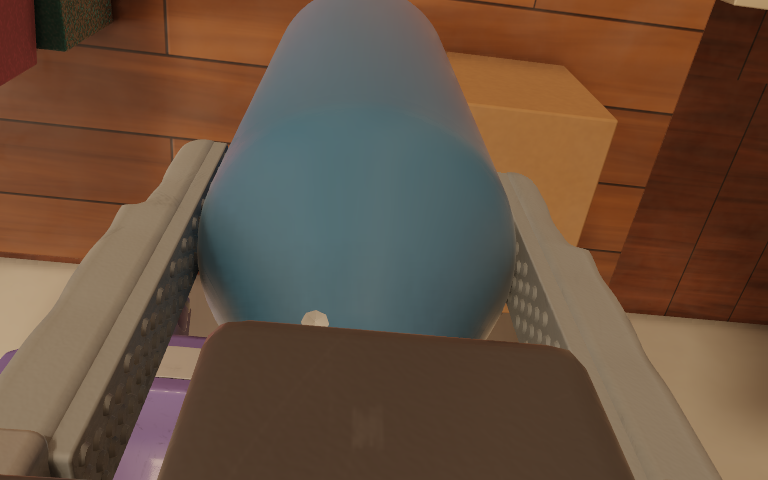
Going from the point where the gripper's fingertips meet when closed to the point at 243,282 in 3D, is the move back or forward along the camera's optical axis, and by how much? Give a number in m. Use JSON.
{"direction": "back", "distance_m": 0.058}

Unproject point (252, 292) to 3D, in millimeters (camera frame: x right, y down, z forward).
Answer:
(-22, 9, 107)

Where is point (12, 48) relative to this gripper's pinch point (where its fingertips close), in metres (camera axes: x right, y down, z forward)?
(-0.217, -0.101, 0.211)

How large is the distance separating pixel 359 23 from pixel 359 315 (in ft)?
0.378

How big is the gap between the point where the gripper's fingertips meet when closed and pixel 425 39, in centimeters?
5.8

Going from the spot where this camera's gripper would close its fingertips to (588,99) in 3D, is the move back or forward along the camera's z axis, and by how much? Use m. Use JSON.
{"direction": "forward", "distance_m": 0.269}

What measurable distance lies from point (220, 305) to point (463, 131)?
61mm

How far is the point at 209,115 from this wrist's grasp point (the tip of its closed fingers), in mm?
398

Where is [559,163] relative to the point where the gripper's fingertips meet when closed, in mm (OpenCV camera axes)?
(123, -36, 250)

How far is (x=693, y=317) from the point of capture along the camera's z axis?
5.242ft

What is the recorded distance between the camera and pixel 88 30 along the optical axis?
444 mm

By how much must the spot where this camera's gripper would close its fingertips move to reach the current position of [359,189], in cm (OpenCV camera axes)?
(0.2, 0.6, -5.9)

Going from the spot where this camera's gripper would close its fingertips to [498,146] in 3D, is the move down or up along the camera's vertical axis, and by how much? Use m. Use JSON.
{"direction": "up", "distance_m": 0.047}

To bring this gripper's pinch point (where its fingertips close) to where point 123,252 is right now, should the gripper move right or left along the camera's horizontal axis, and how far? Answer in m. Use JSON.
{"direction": "left", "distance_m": 0.039}

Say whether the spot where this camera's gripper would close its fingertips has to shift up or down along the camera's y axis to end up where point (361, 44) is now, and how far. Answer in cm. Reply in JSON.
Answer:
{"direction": "up", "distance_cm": 3.6}

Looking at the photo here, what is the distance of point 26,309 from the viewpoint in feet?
4.306

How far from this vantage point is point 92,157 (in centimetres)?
54.6

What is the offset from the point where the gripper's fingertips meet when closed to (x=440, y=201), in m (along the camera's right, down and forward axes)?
(0.017, 0.008, -0.055)

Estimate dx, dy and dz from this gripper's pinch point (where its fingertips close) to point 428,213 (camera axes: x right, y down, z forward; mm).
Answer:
(14, 10, -58)

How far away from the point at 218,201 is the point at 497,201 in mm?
55
